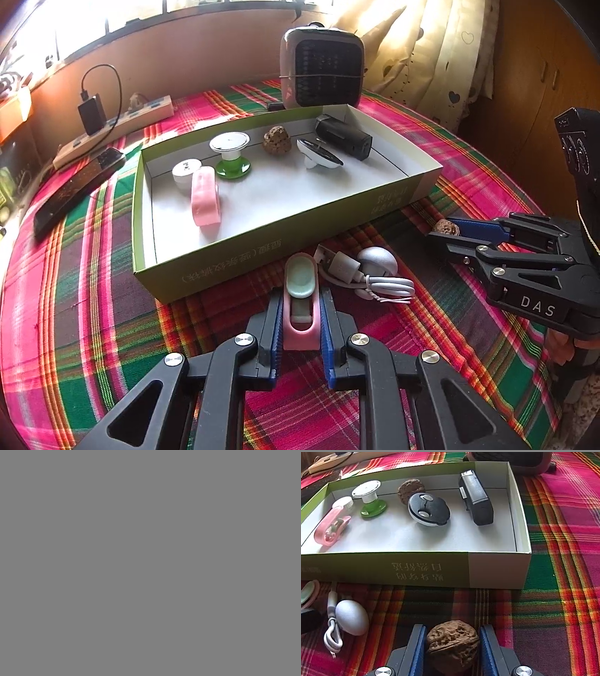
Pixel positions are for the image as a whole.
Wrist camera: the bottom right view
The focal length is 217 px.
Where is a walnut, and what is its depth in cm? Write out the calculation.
Pixel: (452, 645)
Opposite edges: (427, 655), (479, 638)
Size in the image = √((479 − 427)² + (655 − 638)²) = 55 px
Real size ≈ 2.8 cm
Distance = focal length × real size ÷ size in the image = 217 × 2.8 ÷ 55 = 11.0 cm
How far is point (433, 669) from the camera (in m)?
0.118
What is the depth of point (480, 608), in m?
0.140
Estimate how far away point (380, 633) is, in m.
0.137
